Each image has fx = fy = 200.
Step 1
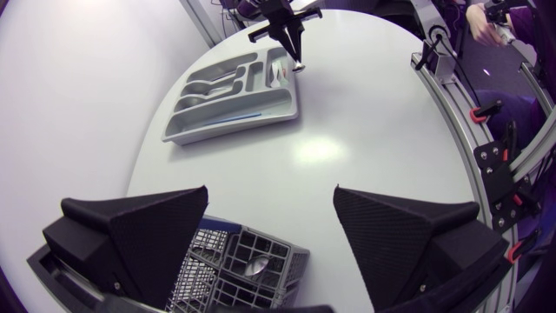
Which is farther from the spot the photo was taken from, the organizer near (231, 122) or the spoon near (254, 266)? The organizer
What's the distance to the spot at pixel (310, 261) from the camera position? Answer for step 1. Around 25.9 centimeters
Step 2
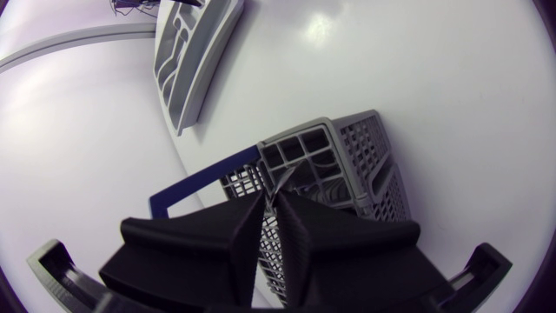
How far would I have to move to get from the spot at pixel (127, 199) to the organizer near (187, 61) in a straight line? Around 45.8 centimeters
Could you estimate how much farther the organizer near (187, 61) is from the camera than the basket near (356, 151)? Around 26.0 centimeters
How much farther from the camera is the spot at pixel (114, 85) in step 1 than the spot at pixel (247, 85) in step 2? 20.2 centimeters
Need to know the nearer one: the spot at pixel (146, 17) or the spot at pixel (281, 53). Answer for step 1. The spot at pixel (281, 53)
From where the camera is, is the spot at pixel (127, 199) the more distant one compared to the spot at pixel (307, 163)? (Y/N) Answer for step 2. Y
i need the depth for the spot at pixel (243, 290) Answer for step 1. Around 17.1 centimeters
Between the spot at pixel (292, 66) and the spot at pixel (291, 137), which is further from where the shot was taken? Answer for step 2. The spot at pixel (292, 66)
